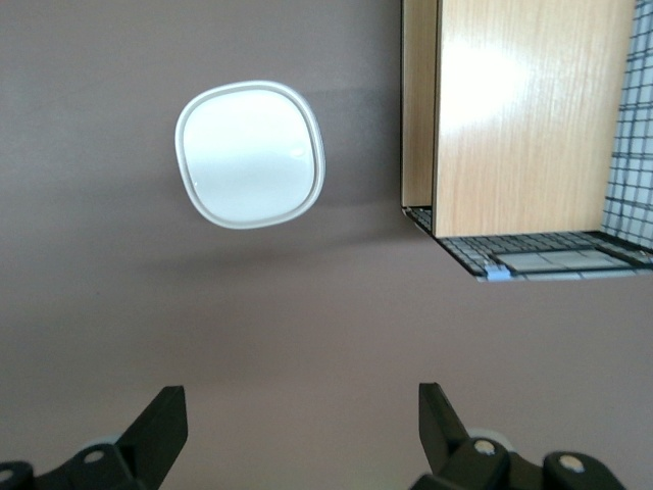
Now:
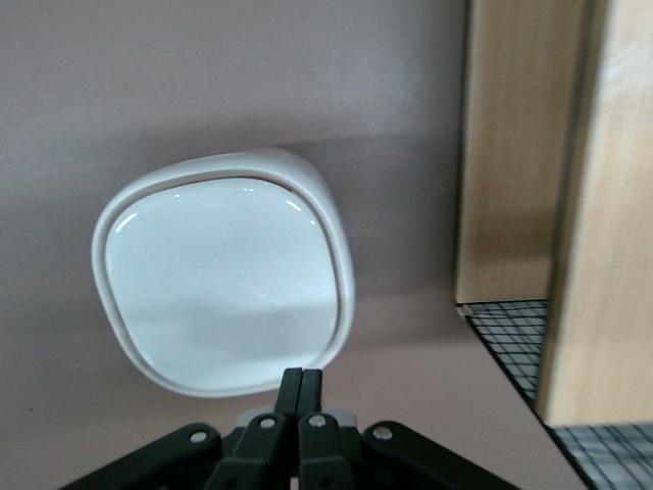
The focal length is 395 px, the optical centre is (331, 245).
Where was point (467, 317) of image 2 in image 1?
[408, 213]
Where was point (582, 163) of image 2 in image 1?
[438, 77]
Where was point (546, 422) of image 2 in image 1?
[434, 234]
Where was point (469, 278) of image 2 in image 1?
[410, 188]
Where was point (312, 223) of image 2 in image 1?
[299, 117]
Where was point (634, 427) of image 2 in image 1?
[484, 237]
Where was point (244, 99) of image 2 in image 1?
[258, 64]
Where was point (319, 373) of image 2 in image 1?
on the gripper
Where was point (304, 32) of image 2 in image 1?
[297, 20]
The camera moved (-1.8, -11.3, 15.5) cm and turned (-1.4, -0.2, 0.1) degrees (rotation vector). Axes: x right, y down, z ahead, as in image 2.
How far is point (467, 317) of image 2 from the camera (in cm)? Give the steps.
In image 1: (408, 213)
Lens distortion: small
Corrected for the turn = (408, 213) rotated by (1.4, 0.2, -0.1) degrees = (410, 203)
Parallax in y = 203 - 317 = -114 px
Pixels from centre = 203 - 245 = -42 px
Depth = (focal length × move down - pixels from centre × move ahead) / parallax = (395 × (-11.3) - (-42) × 15.5) / (-114) = (-4463.5 - (-651)) / (-114) = -3812.5 / (-114) = 33.4 cm
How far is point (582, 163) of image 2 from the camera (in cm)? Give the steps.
In image 1: (438, 77)
Lens distortion: small
Corrected for the turn = (438, 77) rotated by (1.4, 0.2, -0.1) degrees = (440, 65)
Parallax in x = 440 - 582 = -142 px
Pixels from centre = 440 - 331 = 109 px
Depth = (focal length × move right - pixels from centre × move ahead) / parallax = (395 × (-1.8) - 109 × 15.5) / (-142) = (-711 - 1689.5) / (-142) = -2400.5 / (-142) = 16.9 cm
